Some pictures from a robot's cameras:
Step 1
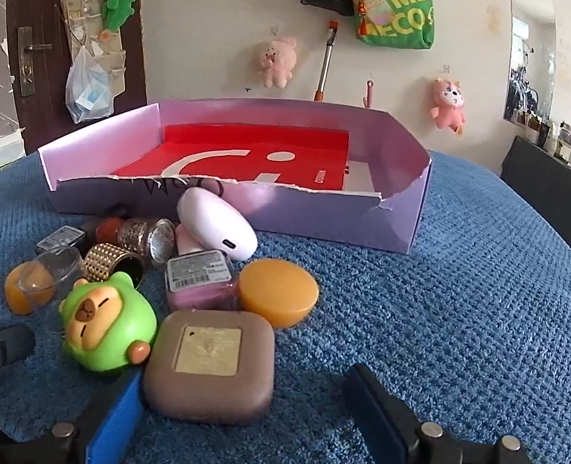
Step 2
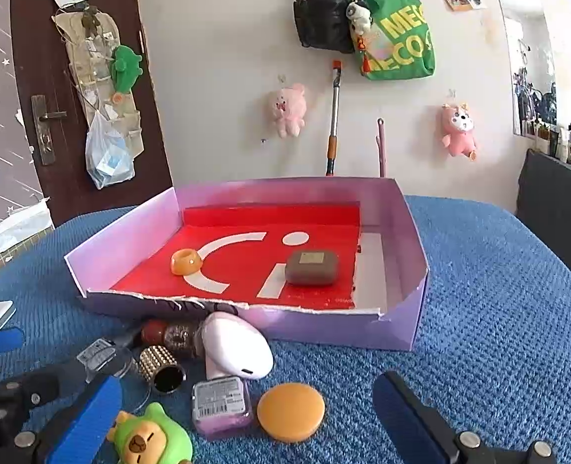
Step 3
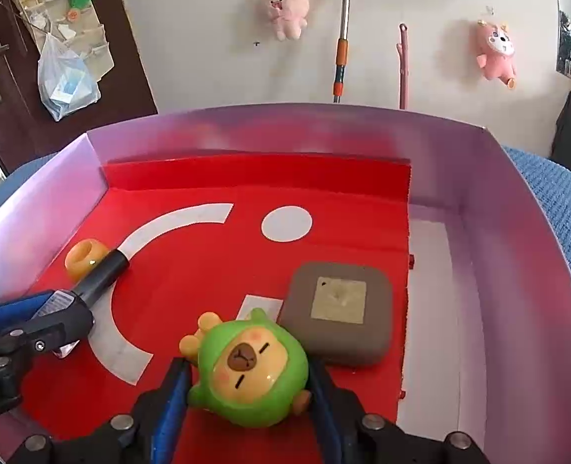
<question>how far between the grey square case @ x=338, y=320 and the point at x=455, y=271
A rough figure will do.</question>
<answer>Roughly 90 mm.</answer>
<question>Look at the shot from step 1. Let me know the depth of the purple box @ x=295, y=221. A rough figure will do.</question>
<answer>I'd say 199 mm.</answer>
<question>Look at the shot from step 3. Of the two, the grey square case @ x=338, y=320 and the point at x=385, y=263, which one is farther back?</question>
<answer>My answer is the point at x=385, y=263.</answer>
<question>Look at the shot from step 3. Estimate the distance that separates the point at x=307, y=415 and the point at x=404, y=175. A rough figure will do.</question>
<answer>Somewhere around 154 mm.</answer>
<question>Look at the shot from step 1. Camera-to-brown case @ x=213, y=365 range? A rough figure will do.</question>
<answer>Depth: 98 mm.</answer>
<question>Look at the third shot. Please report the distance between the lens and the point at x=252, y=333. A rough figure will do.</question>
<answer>Around 100 mm.</answer>
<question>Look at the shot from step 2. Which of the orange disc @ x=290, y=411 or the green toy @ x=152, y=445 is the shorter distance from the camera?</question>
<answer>The nearer one is the green toy.</answer>
